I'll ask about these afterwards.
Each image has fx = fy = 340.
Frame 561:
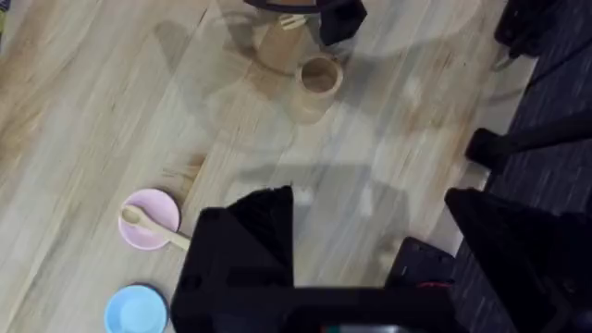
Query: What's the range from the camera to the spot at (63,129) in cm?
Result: 46.0
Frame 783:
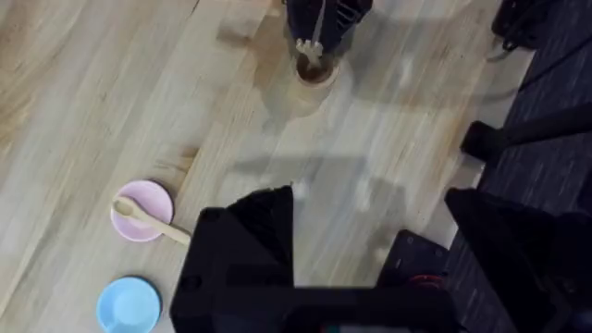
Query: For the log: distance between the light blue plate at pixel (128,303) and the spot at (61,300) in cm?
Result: 8.9
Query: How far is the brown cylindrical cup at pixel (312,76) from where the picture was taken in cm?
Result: 42.8
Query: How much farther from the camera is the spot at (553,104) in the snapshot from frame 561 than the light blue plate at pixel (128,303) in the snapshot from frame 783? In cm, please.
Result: 79.2
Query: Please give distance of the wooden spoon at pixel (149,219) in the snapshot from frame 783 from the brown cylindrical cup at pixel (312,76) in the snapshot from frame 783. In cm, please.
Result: 27.6
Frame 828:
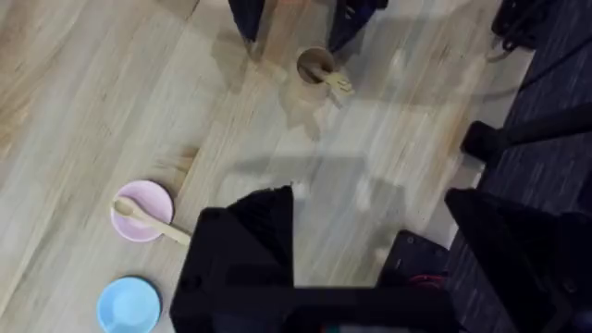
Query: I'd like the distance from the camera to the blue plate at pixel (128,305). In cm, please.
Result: 43.3
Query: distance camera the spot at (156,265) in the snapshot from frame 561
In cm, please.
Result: 44.5
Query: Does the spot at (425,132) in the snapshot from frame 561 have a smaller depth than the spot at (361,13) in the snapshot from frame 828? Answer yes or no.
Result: no
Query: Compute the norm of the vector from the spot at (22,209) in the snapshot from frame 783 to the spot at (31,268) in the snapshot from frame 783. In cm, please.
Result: 7.8
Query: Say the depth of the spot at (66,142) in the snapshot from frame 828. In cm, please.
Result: 44.9
